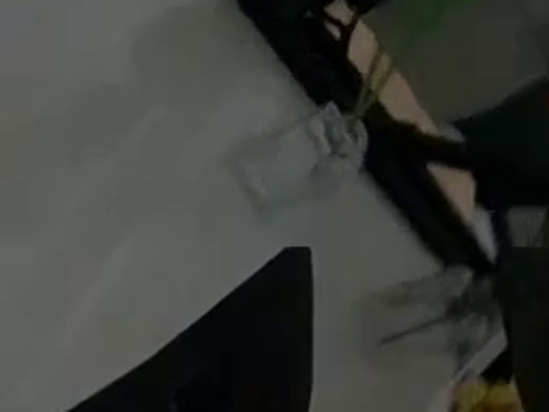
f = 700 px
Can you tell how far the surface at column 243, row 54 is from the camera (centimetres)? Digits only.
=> 57.6
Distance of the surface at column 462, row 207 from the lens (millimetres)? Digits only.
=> 755
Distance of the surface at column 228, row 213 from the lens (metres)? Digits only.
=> 0.504
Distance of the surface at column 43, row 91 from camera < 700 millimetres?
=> yes
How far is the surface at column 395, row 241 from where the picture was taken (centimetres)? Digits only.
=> 66.7
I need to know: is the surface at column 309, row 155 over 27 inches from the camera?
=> no
